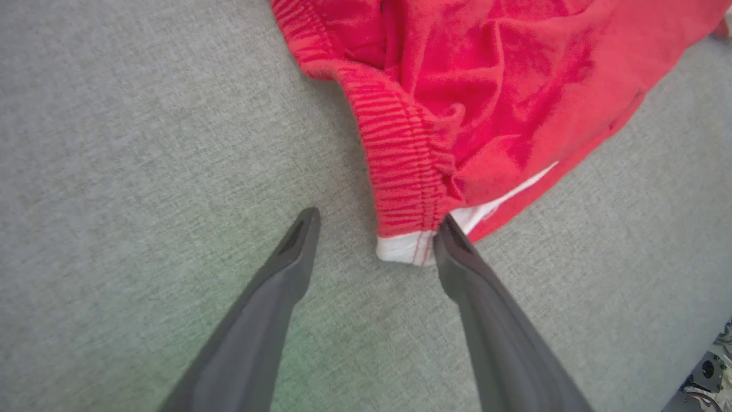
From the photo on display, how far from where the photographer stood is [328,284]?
10.2 cm

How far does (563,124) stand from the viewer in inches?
4.36

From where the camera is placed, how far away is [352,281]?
0.10 m

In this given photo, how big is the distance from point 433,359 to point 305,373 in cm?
4.8

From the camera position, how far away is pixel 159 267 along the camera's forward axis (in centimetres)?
9.4

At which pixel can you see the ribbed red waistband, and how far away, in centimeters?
(401, 155), 9.1 centimeters

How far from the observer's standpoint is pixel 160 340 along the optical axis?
0.09m

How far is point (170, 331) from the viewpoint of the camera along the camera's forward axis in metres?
0.09

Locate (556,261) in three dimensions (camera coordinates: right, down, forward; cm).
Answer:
(8.5, 3.0, 12.2)

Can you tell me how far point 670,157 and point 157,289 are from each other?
0.25 metres

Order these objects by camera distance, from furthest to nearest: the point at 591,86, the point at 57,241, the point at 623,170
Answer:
1. the point at 623,170
2. the point at 591,86
3. the point at 57,241

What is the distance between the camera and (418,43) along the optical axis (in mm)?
102

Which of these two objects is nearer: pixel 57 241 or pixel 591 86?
pixel 57 241

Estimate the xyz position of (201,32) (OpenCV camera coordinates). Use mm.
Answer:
(-66, -65, 110)

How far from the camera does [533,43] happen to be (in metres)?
0.11

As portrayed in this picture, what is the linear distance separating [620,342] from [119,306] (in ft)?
0.69

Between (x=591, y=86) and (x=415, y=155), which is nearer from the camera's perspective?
(x=415, y=155)

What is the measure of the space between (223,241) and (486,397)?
0.09 m
